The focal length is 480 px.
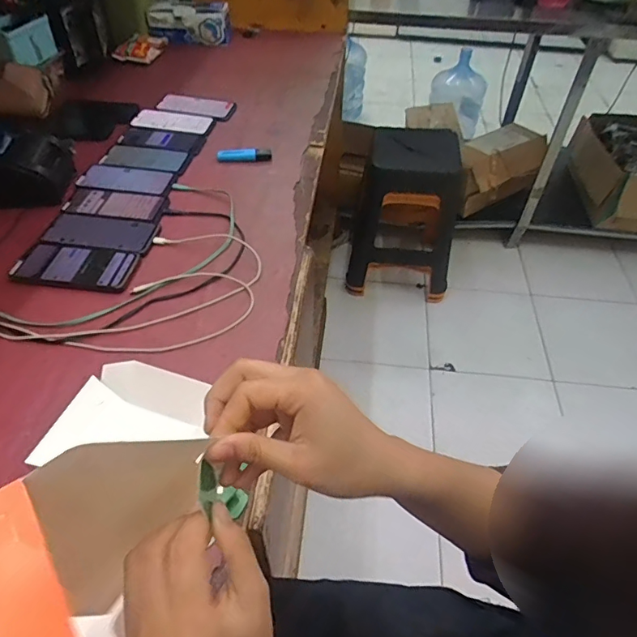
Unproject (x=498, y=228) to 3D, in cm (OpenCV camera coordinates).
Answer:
(78.5, -39.0, 207.5)

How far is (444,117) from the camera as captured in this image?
86.11 inches

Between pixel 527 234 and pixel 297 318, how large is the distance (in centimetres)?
180.3

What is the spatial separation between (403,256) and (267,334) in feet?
4.24

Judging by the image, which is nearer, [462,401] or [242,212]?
[242,212]

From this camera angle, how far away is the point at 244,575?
256 millimetres

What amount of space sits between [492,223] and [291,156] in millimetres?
1365

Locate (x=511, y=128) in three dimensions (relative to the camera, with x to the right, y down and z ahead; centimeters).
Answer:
(83.0, -81.6, 204.6)

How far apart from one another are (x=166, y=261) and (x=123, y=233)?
0.10 metres

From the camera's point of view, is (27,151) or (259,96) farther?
(259,96)

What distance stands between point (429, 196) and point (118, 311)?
116.7 cm

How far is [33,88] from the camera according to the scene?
1.03m

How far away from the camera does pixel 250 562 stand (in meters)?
0.26

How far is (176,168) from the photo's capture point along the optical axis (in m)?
0.91

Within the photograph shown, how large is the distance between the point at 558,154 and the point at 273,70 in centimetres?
129.3

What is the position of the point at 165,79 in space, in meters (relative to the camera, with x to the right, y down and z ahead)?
(-0.387, -0.607, 1.208)

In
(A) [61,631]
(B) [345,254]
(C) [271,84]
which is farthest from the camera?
(B) [345,254]

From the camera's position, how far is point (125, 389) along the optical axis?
1.756ft

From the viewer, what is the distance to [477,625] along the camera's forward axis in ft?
1.62

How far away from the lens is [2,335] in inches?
24.50

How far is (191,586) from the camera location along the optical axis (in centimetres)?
23.2

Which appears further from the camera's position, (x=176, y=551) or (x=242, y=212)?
(x=242, y=212)

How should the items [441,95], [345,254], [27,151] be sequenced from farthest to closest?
[441,95], [345,254], [27,151]
